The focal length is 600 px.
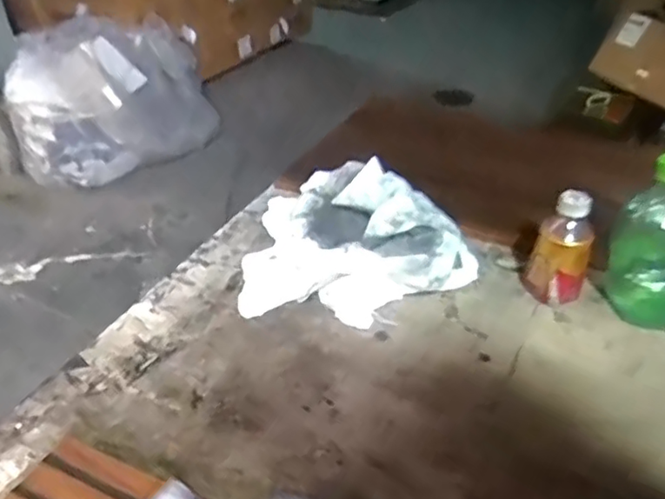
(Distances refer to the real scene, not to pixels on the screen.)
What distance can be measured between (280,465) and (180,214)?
1982 millimetres

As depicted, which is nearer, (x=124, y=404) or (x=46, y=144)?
(x=124, y=404)

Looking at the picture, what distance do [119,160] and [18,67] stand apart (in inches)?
21.68

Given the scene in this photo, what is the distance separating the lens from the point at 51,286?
2019 mm

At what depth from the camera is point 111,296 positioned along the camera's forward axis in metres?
2.025

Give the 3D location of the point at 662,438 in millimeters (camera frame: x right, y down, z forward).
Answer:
(313, 179, 559)

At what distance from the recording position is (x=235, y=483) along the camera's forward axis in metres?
0.514

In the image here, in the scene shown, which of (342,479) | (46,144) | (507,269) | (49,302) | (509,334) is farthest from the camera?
(46,144)

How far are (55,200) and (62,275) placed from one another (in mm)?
525

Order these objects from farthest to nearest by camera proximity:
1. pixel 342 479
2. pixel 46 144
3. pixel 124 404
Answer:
pixel 46 144 > pixel 124 404 > pixel 342 479

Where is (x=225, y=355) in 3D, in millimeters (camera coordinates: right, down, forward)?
(-113, 113, 636)

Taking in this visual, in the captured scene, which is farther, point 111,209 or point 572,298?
point 111,209

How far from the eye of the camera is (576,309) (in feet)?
2.301

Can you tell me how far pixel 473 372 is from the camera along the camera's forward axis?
0.607 meters

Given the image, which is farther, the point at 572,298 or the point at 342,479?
the point at 572,298

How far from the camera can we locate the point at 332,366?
61.6 cm

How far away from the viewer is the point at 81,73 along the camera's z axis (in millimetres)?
2233

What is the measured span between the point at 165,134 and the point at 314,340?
212.9cm

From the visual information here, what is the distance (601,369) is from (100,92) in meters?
2.125

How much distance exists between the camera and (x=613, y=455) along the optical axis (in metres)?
0.538

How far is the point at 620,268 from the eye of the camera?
0.678 meters

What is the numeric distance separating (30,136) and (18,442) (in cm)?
209.2

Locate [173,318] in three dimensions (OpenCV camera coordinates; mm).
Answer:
(-182, 79, 690)
